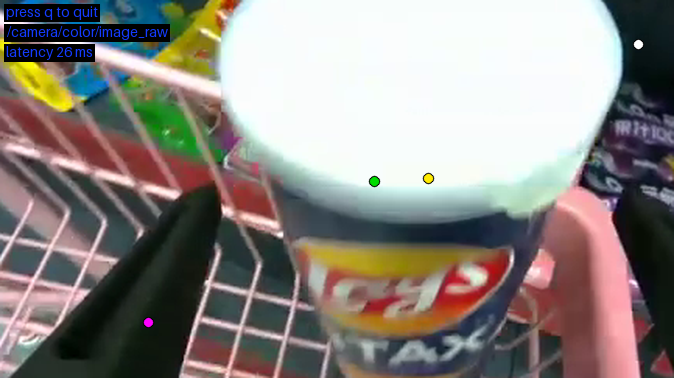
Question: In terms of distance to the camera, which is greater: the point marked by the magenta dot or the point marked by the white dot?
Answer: the point marked by the white dot

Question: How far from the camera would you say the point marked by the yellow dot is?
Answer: 0.072 metres

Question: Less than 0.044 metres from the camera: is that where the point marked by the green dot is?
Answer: no

